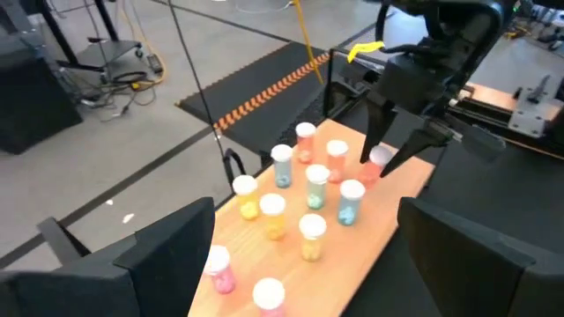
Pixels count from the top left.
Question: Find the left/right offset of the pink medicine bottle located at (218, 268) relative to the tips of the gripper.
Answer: 2.8 inches to the left

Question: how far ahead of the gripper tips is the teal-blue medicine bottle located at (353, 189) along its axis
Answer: Around 7.9 inches

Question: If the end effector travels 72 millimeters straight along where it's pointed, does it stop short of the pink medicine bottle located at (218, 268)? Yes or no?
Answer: Yes

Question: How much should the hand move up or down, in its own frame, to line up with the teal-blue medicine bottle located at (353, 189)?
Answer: 3.4 inches down

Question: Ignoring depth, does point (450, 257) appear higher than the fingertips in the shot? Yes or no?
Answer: No

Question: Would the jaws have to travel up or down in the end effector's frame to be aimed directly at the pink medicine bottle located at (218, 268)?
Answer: Down

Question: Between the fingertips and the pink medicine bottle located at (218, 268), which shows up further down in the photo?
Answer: The pink medicine bottle located at (218, 268)

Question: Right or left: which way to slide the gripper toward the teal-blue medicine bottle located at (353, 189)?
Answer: Right

